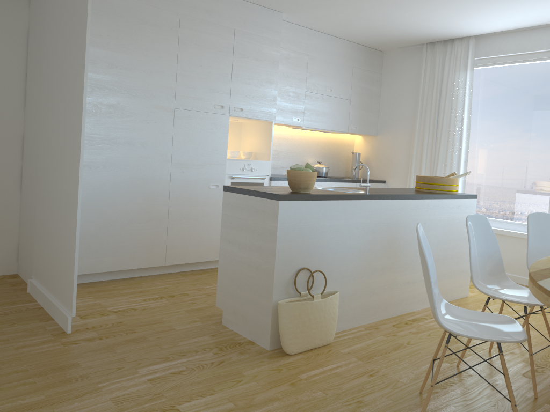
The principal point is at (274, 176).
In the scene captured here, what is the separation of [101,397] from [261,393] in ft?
2.46

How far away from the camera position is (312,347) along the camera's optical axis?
292cm

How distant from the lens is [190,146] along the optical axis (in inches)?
175

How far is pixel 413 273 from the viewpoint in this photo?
3.80 meters

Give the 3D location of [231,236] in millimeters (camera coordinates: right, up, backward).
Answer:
(-291, -409, -3197)

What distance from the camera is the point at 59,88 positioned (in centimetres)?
326

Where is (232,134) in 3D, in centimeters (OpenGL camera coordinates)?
(-49, 47, -545)

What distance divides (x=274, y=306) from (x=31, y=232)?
219 cm

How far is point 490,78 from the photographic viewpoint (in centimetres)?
545

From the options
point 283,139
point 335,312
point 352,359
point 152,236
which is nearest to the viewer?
point 352,359

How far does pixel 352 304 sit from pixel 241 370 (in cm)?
105

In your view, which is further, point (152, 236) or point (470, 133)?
point (470, 133)

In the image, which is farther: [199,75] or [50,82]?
[199,75]

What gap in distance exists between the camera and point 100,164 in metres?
3.93

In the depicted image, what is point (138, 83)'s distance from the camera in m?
4.09

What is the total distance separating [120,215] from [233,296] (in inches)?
57.8

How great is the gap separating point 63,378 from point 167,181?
7.18ft

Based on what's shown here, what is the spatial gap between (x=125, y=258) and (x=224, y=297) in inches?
51.4

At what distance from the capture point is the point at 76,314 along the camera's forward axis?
3.25 meters

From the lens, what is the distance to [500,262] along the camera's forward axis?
3030 mm

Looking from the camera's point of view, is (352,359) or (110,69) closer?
(352,359)

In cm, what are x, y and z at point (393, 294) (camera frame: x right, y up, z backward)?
(91, -91, -365)

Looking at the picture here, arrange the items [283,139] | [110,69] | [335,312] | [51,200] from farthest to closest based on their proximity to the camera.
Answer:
[283,139] → [110,69] → [51,200] → [335,312]
